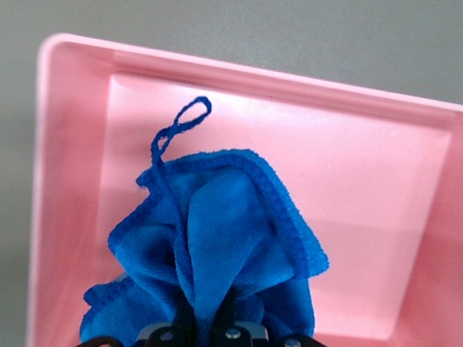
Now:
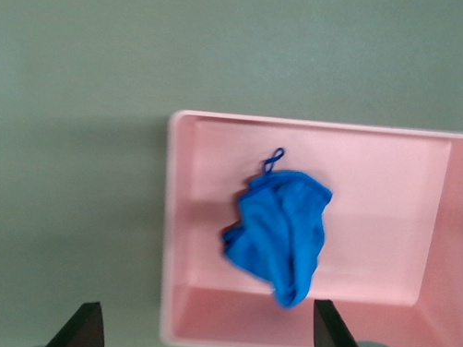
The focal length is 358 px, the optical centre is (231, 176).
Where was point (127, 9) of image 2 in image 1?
out of view
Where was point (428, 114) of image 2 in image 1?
[424, 93]
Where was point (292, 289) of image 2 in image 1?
hidden
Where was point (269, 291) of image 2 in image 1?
hidden
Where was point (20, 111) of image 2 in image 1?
out of view
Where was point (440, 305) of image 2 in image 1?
[421, 343]
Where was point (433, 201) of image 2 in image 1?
[420, 208]
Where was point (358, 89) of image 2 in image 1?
[337, 50]
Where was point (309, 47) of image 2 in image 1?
out of view
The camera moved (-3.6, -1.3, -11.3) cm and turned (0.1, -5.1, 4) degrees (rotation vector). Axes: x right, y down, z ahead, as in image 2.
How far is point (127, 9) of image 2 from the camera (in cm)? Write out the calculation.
In image 1: out of view, so can't triangulate
Depth ≈ 38.5 cm
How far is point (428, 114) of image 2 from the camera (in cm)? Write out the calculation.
In image 1: (424, 93)
Lens distortion: small
Corrected for the turn = (424, 93) rotated by (-0.1, 5.1, -4) degrees = (460, 74)
Parallax in y = 74 − 114 = -40 px
Pixels from centre = 74 − 176 = -102 px
Depth = (focal length × move down − pixels from centre × move ahead) / parallax = (358 × (-1.3) − (-102) × (-11.3)) / (-40) = (-465.4 − 1152.6) / (-40) = -1618 / (-40) = 40.5 cm
